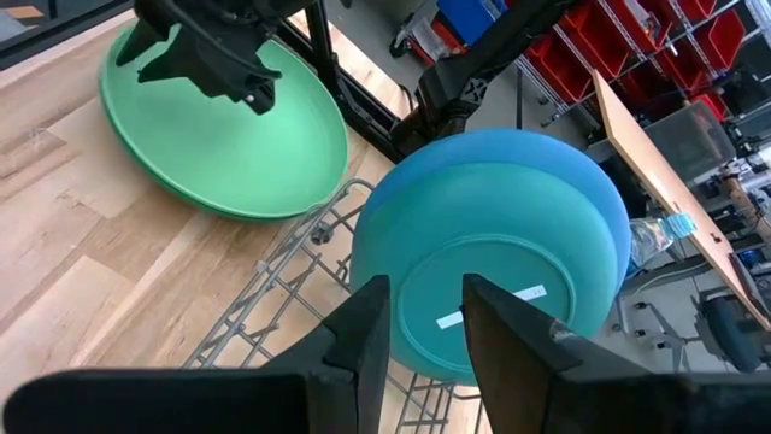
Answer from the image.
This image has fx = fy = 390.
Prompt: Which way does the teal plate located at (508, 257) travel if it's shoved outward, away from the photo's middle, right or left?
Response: Right

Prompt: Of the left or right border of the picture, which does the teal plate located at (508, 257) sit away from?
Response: Left

